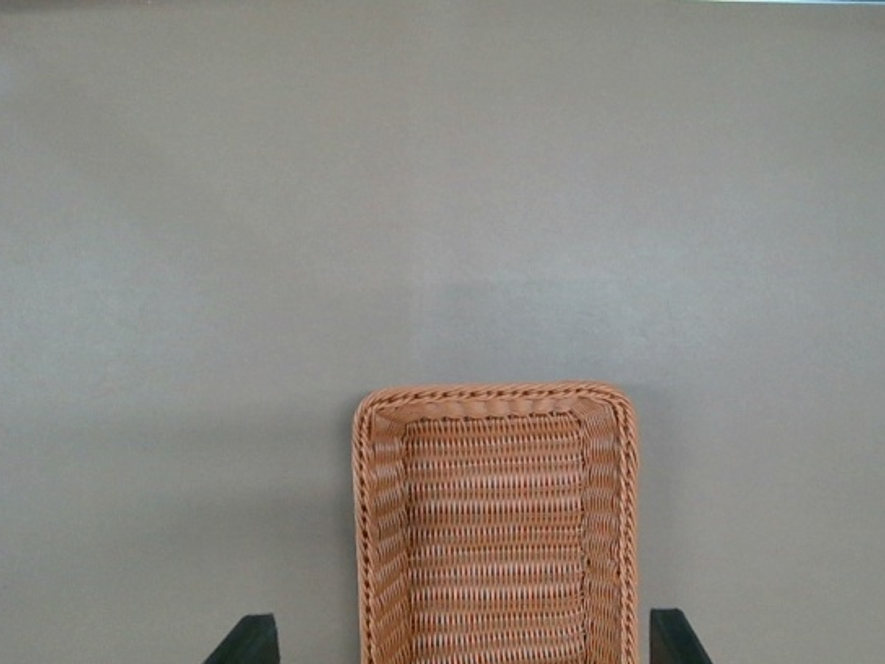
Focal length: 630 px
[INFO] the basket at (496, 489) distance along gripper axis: 432 mm
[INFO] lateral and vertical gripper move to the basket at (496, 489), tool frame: 6 mm right and 82 mm down
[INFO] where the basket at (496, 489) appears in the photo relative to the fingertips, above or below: above
